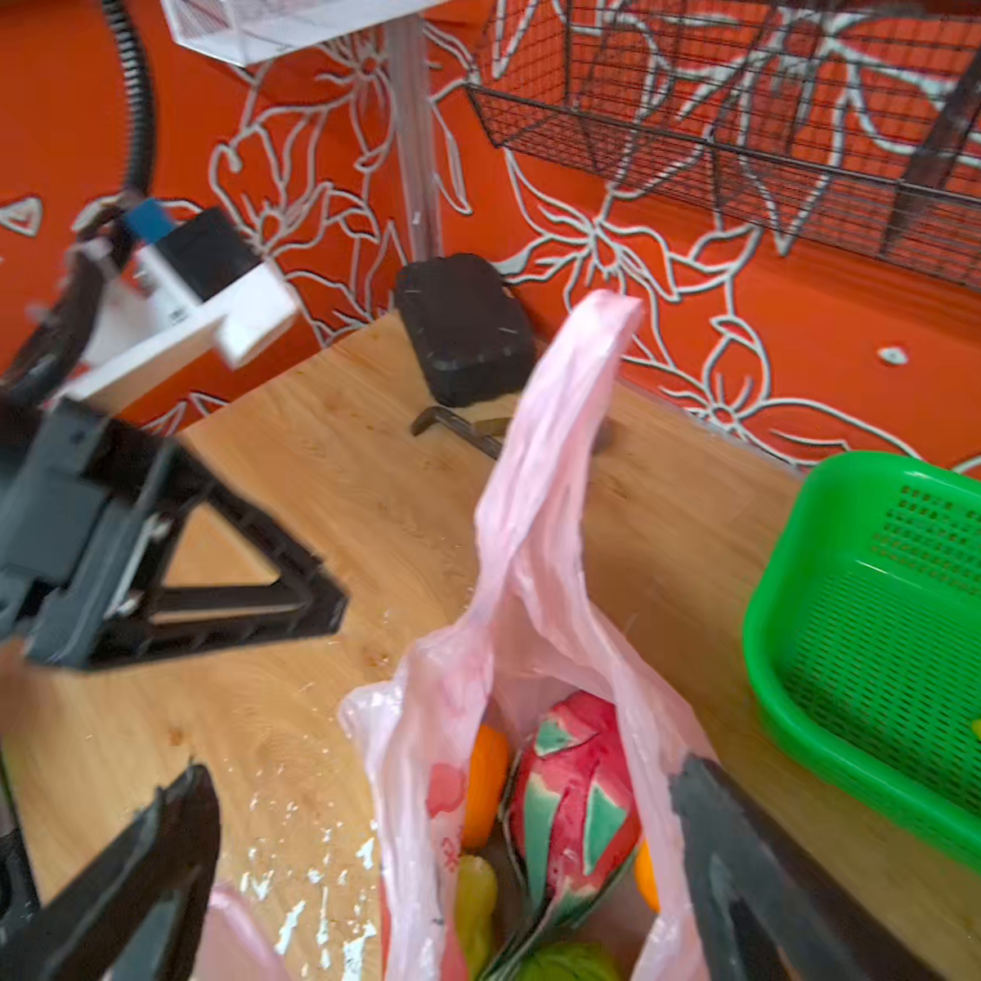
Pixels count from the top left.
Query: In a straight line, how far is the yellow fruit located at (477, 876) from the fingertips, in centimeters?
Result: 27cm
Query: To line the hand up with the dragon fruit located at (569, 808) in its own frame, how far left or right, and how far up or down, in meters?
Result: right: 0.07m, down: 0.23m
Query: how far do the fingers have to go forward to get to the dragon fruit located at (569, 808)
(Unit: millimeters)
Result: 149mm
